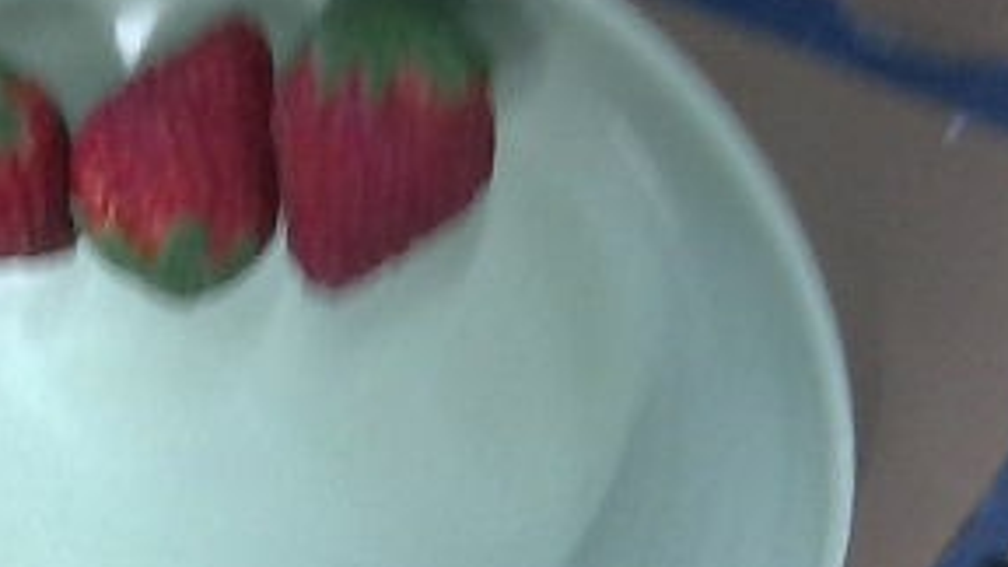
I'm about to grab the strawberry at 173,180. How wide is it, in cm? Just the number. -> 2.7
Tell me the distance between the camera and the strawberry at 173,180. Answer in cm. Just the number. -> 21.6
